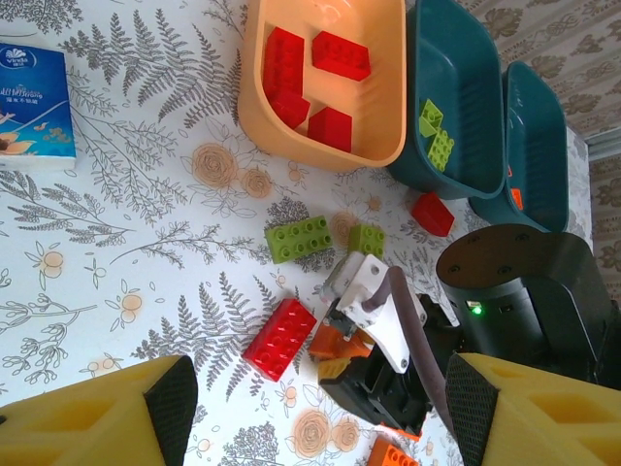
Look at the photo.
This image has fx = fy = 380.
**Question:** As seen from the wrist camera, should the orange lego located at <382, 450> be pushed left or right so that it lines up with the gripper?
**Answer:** left

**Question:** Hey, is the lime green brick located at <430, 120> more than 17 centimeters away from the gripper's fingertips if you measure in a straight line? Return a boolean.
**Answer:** true

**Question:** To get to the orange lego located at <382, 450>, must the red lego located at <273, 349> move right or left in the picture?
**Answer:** right

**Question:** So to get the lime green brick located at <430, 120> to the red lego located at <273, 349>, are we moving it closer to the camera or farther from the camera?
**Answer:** closer

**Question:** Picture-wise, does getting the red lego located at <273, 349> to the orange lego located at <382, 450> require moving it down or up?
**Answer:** down

